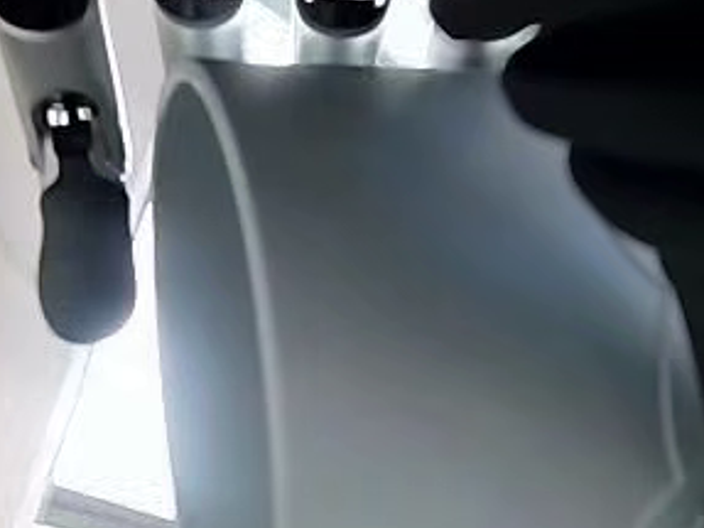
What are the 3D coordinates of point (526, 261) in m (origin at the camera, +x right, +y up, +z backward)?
(0.021, 0.000, -0.095)

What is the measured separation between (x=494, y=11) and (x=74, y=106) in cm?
8.0

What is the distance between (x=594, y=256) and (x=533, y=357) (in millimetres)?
16

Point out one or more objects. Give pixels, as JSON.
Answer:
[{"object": "mug", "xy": [393, 406]}]

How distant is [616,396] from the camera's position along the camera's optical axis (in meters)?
0.094

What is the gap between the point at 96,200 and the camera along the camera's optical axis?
12.5cm

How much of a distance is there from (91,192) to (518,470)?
3.15 inches

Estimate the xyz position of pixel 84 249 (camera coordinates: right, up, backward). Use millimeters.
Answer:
(-43, 2, -122)

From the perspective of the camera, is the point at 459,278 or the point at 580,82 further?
the point at 459,278

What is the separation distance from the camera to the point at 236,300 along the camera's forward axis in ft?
0.458

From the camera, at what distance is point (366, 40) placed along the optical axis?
0.133 metres

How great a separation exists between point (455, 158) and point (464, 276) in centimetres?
1.5

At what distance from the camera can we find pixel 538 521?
0.298 feet

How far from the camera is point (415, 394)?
8.7cm

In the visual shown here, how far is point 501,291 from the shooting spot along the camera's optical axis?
94 mm

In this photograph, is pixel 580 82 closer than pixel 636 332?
Yes

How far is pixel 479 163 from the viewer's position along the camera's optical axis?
3.84 inches

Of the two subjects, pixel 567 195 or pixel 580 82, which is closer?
pixel 580 82
